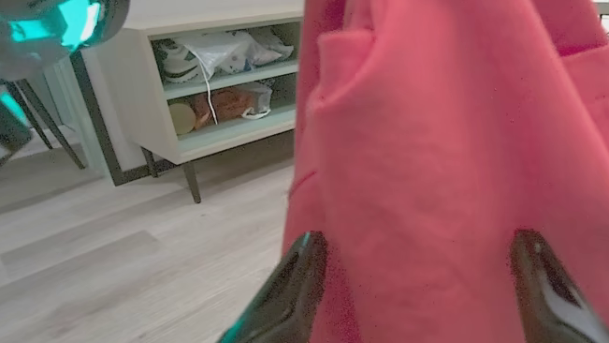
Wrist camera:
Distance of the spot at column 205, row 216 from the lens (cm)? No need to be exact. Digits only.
143
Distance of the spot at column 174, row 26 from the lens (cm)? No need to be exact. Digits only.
142
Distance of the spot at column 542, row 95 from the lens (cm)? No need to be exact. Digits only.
11
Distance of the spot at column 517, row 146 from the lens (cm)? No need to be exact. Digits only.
12
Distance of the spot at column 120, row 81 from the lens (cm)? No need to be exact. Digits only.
160
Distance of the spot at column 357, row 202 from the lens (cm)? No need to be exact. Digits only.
12
